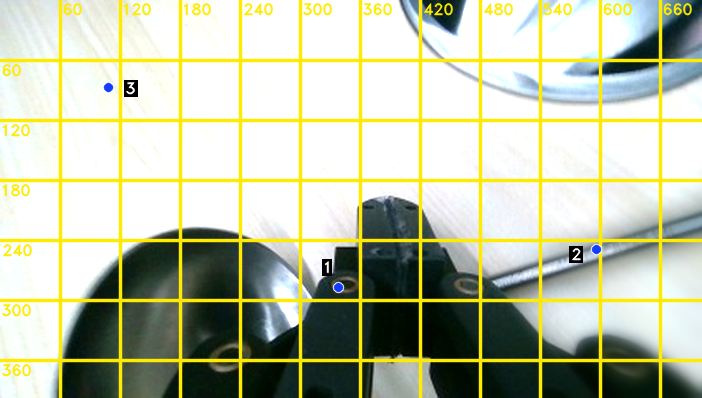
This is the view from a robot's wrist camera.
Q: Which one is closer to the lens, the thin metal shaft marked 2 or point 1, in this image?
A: point 1
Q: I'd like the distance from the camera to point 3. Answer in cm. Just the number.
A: 17.2
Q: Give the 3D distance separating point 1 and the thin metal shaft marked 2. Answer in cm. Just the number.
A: 9.5
